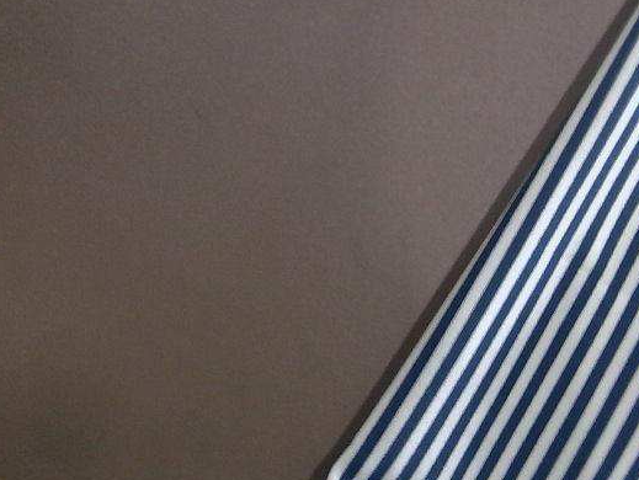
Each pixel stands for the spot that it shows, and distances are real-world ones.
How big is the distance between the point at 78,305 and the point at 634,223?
6.20 inches

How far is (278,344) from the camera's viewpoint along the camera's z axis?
16.0 centimetres

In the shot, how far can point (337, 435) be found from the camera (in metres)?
0.157

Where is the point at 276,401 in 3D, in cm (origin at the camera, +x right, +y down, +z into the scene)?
(-1.2, 4.5, 15.8)

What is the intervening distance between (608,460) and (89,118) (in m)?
0.174

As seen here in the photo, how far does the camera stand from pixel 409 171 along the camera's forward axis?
0.163 metres

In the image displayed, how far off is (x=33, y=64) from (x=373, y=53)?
0.100 m

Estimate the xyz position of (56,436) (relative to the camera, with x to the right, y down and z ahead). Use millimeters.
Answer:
(-73, 54, 160)

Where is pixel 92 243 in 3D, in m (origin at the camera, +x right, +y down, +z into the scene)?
(-0.064, 0.001, 0.165)

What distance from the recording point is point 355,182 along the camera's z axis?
16.3 cm

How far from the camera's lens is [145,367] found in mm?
161

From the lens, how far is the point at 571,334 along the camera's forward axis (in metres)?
0.155

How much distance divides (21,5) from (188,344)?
0.113 metres

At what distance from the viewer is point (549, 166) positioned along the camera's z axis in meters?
0.160

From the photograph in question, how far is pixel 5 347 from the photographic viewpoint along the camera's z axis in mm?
163

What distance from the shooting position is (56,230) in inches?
6.54

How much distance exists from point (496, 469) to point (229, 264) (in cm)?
9.2

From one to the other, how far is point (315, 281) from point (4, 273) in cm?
8.8
